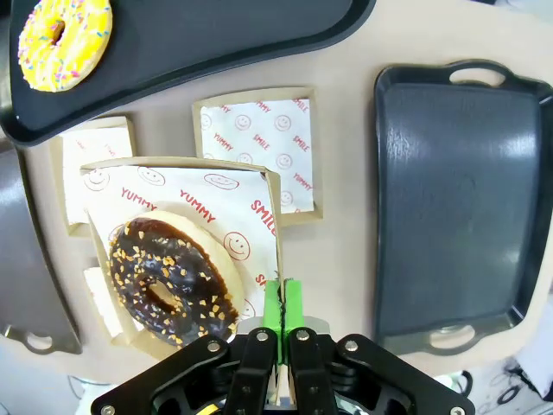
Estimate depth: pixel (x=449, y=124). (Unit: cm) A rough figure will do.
33 centimeters
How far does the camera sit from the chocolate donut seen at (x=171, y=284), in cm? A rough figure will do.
15 centimeters
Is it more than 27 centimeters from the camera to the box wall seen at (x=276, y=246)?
no
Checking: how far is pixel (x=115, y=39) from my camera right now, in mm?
300 millimeters
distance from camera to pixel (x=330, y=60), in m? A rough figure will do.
0.32 meters
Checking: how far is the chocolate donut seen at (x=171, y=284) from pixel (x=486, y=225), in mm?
404 millimeters
